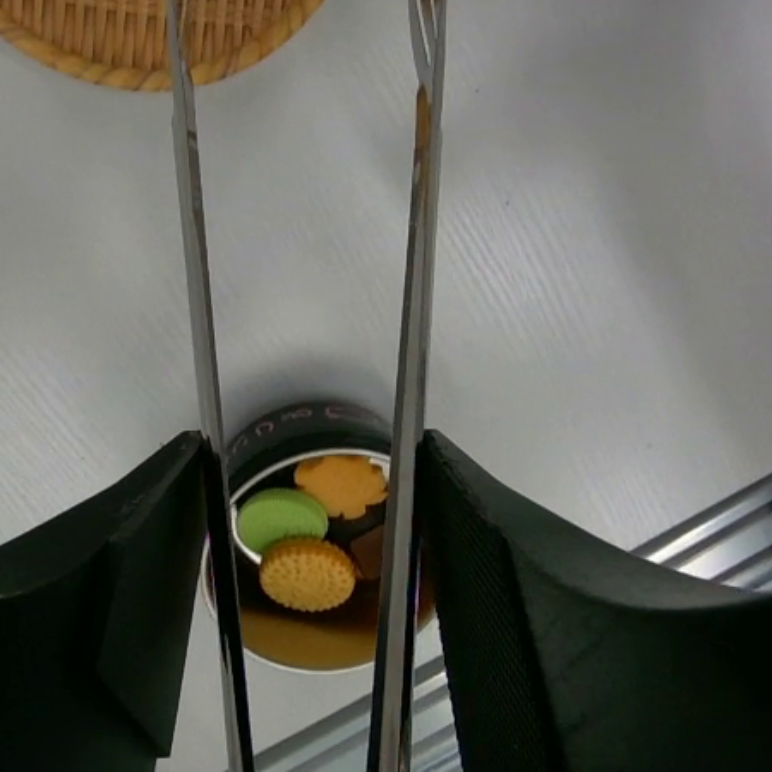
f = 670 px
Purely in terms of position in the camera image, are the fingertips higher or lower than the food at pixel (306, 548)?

higher

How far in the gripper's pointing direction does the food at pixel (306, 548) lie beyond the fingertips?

approx. 57 millimeters

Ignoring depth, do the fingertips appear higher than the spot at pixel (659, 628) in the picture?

yes

